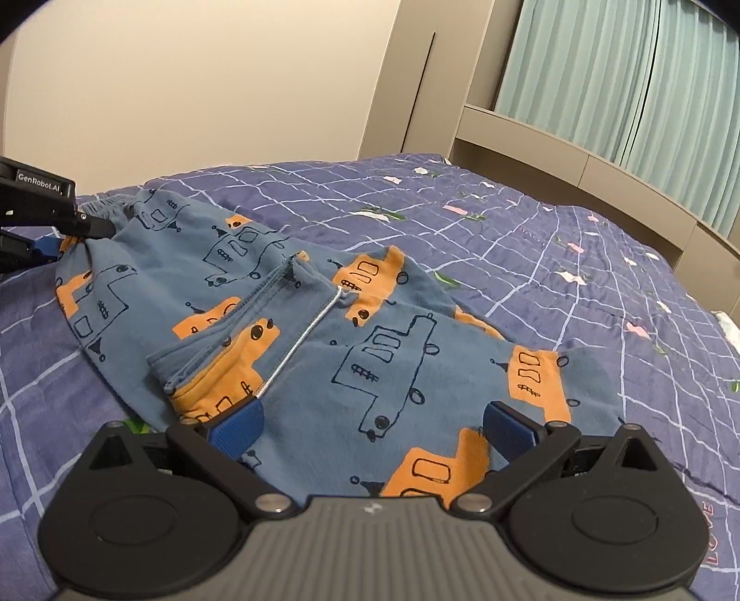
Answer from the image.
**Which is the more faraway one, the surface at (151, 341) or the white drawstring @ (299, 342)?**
the white drawstring @ (299, 342)

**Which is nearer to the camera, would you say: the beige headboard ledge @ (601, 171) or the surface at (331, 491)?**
the surface at (331, 491)

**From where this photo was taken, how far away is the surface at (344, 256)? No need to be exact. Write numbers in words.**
two hundred seventy-two millimetres

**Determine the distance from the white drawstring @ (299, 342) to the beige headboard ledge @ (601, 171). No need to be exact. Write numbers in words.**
one thousand seven hundred fifty-eight millimetres

